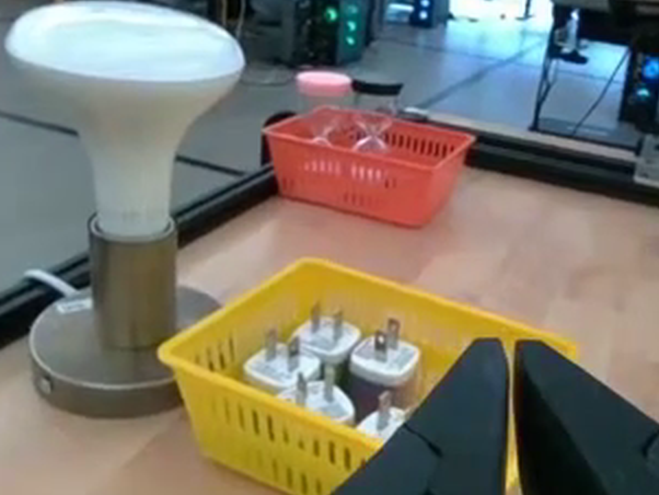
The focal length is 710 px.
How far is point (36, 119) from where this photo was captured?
354.0 centimetres

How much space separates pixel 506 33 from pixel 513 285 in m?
4.18

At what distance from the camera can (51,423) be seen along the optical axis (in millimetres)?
351

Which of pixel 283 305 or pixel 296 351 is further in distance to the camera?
pixel 283 305

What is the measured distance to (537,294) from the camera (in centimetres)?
47.7

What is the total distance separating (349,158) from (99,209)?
0.836 feet

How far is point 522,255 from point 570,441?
48.0 cm

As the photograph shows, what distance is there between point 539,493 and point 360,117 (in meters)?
0.54

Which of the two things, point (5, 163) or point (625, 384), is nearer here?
point (625, 384)

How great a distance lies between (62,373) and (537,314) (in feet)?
0.91

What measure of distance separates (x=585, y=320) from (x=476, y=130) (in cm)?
37.7

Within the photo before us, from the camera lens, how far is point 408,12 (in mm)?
4549

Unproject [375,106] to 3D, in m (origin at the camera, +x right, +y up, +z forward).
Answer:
(0.042, 0.123, 0.619)

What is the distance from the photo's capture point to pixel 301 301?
1.231 ft

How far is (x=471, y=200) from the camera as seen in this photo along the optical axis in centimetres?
63.3

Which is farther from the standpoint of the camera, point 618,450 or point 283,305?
point 283,305

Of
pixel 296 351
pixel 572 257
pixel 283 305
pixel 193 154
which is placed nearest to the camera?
pixel 296 351

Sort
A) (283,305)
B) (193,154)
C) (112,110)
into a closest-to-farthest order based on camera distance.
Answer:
(112,110) → (283,305) → (193,154)

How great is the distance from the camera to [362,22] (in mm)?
4617

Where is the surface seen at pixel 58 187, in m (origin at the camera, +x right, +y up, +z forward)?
(-0.986, 0.225, 2.809)

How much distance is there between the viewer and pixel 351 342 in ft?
1.15

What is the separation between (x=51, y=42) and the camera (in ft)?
0.98

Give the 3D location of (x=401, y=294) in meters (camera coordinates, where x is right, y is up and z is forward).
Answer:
(0.038, -0.024, 0.361)
